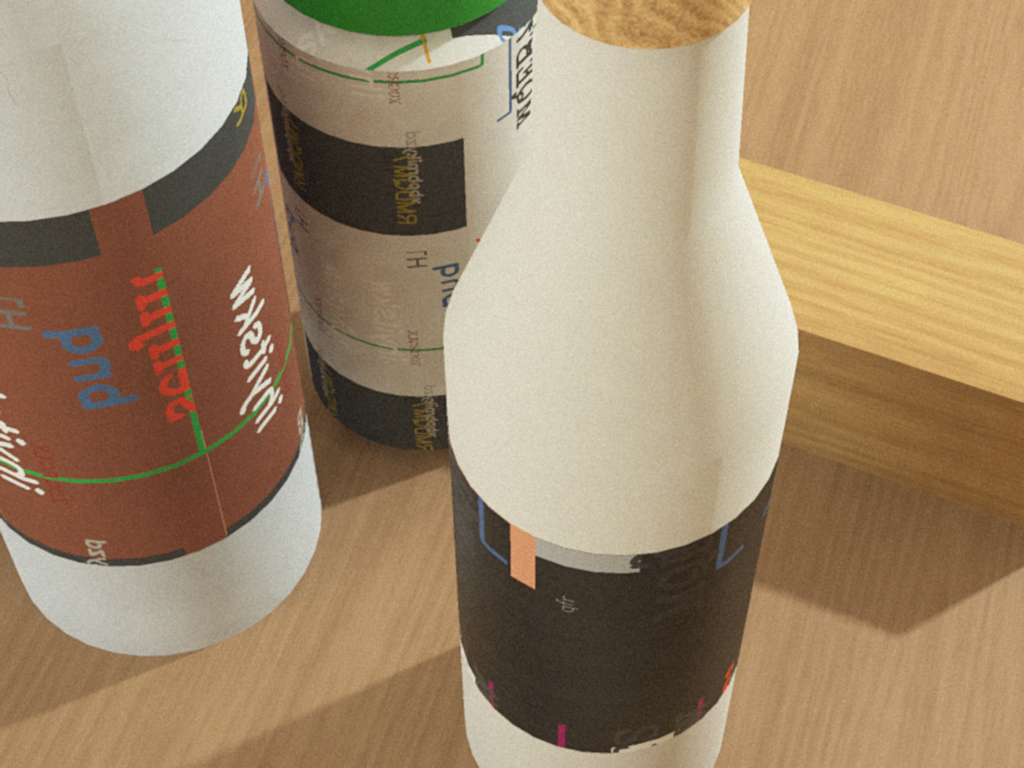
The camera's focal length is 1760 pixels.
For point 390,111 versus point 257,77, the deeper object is point 257,77.
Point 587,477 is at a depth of 281 mm.
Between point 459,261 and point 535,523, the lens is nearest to point 535,523.
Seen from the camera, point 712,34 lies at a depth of 230 mm.
